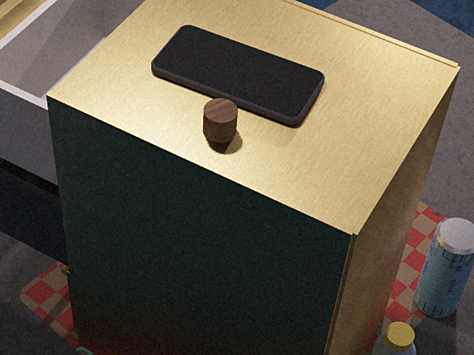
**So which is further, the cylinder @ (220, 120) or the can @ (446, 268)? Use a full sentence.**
In this photo, of the cylinder @ (220, 120) and the can @ (446, 268), the more distant one is the can.

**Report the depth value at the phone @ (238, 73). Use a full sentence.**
The phone @ (238, 73) lies at roughly 81.2 centimeters from the camera.

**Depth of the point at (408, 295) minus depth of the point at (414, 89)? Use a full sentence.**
The difference in camera distance, the point at (408, 295) minus the point at (414, 89), is 33.9 centimeters.

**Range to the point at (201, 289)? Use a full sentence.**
The point at (201, 289) appears at a camera distance of 87.3 centimeters.

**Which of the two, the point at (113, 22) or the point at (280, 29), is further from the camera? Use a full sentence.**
Between the point at (113, 22) and the point at (280, 29), the more distant from the lens is the point at (113, 22).

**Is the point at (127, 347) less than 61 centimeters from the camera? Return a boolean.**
false

